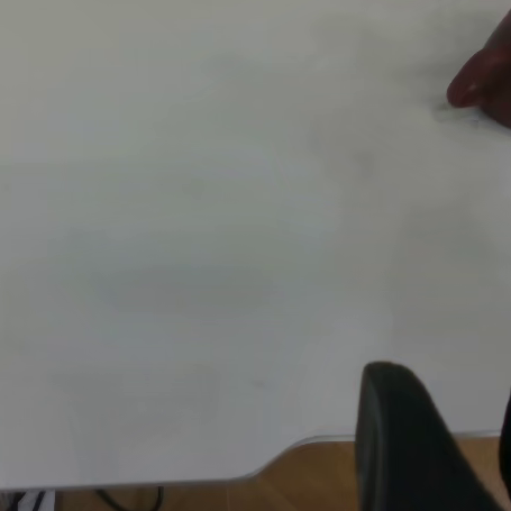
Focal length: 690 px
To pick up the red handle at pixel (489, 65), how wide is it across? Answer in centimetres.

3.0 cm

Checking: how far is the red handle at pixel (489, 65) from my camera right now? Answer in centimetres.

52.1 cm

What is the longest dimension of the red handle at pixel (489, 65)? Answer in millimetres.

58 mm

